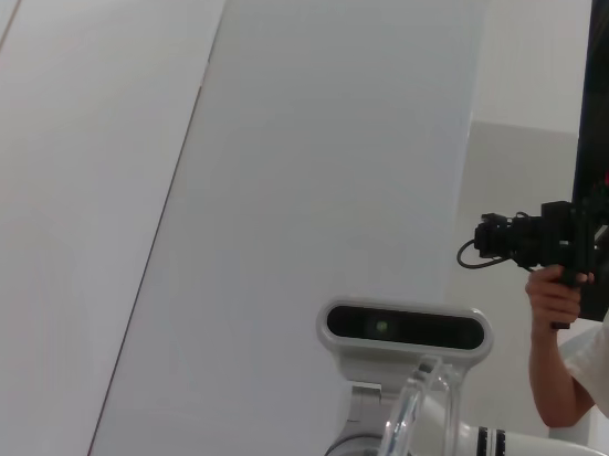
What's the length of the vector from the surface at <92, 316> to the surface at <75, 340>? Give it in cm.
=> 3.8 centimetres
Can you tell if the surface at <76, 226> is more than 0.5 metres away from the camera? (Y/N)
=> Y
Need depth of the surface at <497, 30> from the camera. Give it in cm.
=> 199.1 centimetres
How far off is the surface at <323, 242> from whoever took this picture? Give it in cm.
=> 89.2 centimetres
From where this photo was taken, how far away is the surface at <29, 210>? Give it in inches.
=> 24.9 inches
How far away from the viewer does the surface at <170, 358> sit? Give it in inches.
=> 33.3 inches
